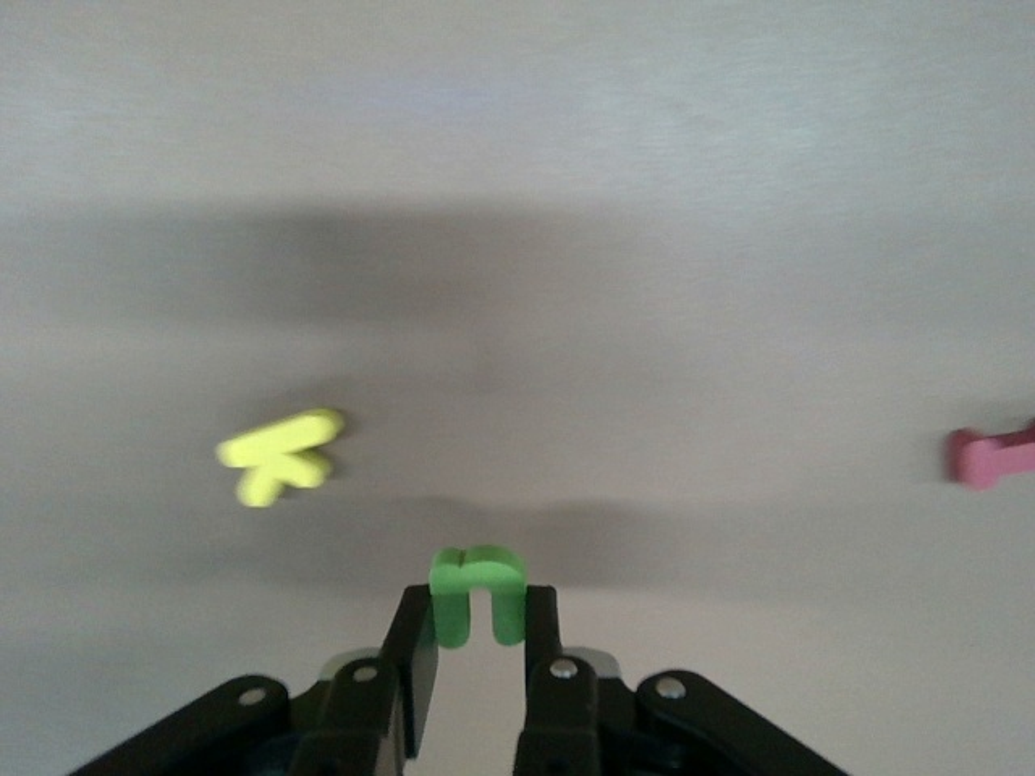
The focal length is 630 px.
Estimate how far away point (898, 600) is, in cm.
19.7
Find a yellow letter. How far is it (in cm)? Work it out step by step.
Pixel: (285, 456)
Endpoints: (273, 422), (300, 488)
Size in the image = √((300 - 273)² + (488 - 422)²) = 71 px
Actual size ≈ 2.1 cm
Depth = focal length × actual size / size in the image = 630 × 2.1 / 71 = 18.6 cm
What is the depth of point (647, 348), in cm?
17.5
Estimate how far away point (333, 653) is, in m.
0.21
